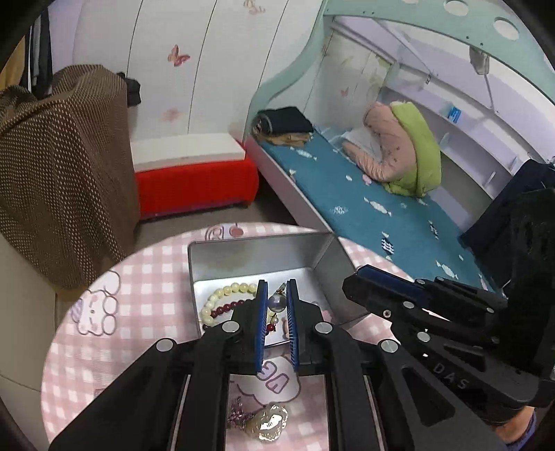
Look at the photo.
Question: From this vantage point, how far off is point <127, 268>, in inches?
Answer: The camera is 7.6in from point <127, 268>.

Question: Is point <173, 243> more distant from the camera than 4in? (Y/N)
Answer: Y.

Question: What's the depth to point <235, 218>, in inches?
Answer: Roughly 50.8in from the viewpoint.

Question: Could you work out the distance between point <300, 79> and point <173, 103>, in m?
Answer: They're about 0.822m apart.

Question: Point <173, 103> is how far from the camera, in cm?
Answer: Close to 94.5cm.

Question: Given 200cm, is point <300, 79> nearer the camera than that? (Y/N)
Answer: Y.

